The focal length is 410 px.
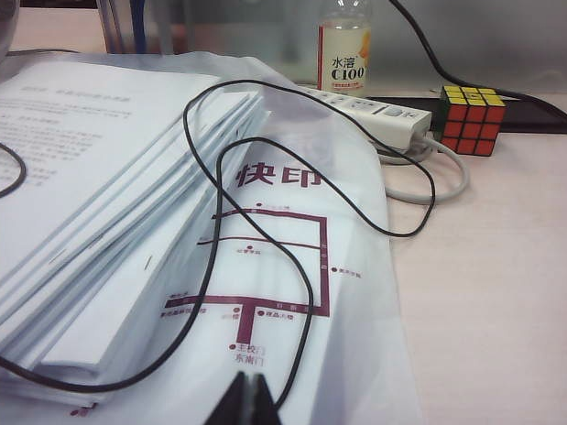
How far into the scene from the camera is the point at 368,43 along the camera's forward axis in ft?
1.69

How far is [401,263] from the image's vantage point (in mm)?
321

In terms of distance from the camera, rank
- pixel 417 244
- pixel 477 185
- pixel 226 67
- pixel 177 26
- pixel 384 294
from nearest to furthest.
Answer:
pixel 384 294 < pixel 417 244 < pixel 477 185 < pixel 226 67 < pixel 177 26

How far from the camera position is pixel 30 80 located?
1.326ft

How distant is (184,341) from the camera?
8.89 inches

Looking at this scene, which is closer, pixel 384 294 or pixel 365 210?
pixel 384 294

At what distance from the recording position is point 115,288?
8.27 inches

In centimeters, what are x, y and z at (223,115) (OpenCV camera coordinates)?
(-4.9, -7.8, 33.7)

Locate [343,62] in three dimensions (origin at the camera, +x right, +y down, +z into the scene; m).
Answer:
(0.075, -0.185, 0.514)

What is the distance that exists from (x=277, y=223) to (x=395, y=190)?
15.3 centimetres

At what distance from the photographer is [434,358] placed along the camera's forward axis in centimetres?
25.2

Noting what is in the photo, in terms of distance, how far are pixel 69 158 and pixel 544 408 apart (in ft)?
1.07

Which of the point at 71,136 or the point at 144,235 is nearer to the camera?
the point at 144,235

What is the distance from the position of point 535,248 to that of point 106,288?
12.57 inches

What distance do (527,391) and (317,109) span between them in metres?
0.31

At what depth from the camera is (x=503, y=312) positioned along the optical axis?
281 mm

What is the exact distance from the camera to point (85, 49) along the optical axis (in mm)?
785

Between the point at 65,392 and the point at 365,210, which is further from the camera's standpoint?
the point at 365,210

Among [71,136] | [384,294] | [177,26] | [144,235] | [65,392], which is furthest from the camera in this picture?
[177,26]

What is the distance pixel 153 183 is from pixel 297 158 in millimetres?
154

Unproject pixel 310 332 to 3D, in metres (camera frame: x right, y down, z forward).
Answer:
(0.015, 0.068, 0.236)

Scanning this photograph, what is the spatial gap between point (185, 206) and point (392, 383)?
0.541 feet

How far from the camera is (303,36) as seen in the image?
60.5 cm
